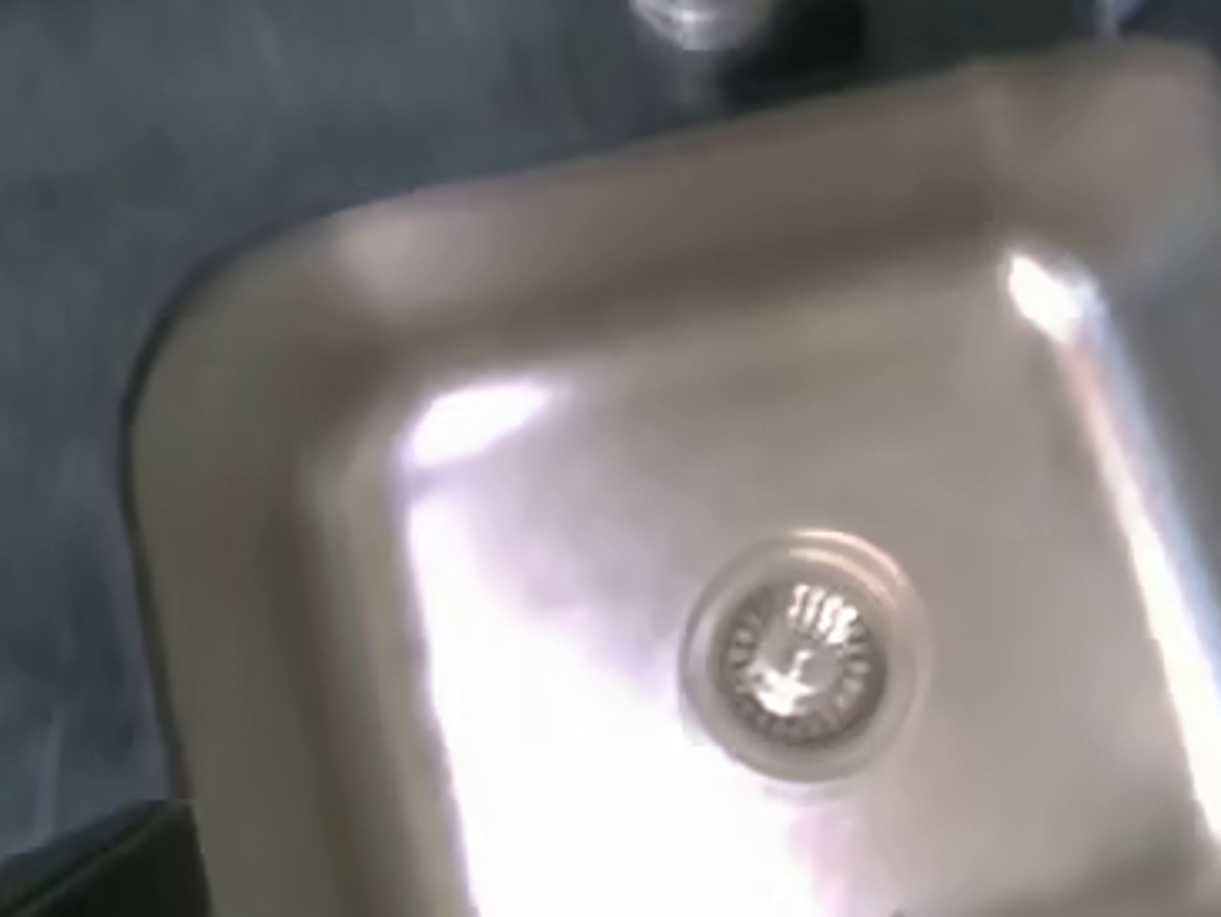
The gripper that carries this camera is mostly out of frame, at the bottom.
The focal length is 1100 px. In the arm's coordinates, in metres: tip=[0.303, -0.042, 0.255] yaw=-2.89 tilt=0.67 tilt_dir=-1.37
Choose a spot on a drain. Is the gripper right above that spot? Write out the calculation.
Drain: pixel (807, 624)
Spot straight below the gripper: (694, 732)
Offset right in the image: about 0.050 m
Offset up in the image: about 0.050 m
Image right, in the arm's axes = (cos(yaw), sin(yaw)) = (cos(-2.89), sin(-2.89)) = (-0.969, -0.249)
Image up, in the arm's axes = (-sin(yaw), cos(yaw)) = (0.249, -0.969)
Move = offset right * image right + offset up * image up = 0.050 * (-0.969, -0.249) + 0.050 * (0.249, -0.969) = (-0.036, -0.061) m
Goal = tip + move = (0.303, -0.042) + (-0.036, -0.061) = (0.267, -0.103) m
Distance to move = sqrt((-0.036)^2 + (-0.061)^2) = 0.071 m
Lined up (within 0.02 m)? 0.071 >= 0.02, so no
